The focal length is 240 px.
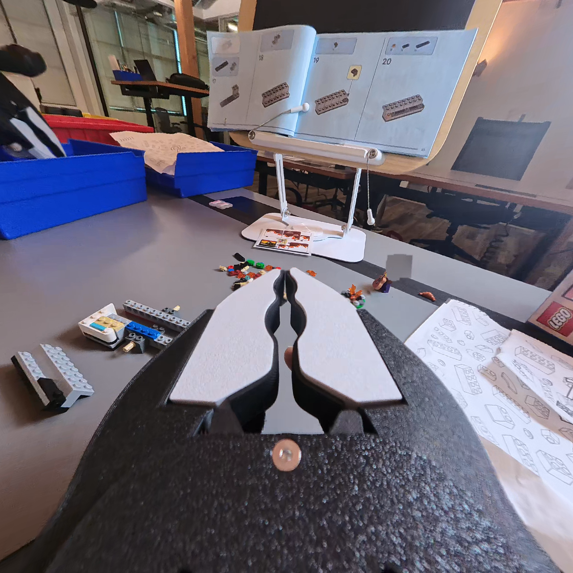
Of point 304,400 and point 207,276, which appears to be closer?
point 304,400

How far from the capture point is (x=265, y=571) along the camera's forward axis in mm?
36

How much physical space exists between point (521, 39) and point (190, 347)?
7.095 m

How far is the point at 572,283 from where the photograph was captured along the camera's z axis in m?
0.267

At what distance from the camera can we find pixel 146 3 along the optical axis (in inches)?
183.59

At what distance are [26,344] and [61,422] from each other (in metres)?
0.098

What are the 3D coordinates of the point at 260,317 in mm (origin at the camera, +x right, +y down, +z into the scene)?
(-10, 12, 92)

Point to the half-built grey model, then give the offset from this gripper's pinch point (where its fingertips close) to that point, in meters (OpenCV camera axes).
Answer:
(133, 325), offset (-0.138, 0.044, 0.073)

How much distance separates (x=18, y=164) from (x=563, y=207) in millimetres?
1744

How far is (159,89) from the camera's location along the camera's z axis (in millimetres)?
2669

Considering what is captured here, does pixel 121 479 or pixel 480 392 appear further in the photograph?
pixel 480 392

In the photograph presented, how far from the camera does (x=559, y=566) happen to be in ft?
0.411

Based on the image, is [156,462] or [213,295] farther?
[213,295]

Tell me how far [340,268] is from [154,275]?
0.267 meters

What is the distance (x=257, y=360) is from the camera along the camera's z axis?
75 millimetres

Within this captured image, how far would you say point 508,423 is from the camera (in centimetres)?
18.8

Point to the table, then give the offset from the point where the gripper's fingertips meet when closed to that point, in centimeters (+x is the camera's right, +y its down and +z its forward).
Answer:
(155,263), offset (-18.5, -2.3, 19.5)

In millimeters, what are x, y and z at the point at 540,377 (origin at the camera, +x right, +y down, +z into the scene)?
(234, 84, 222)

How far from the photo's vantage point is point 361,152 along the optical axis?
314 mm
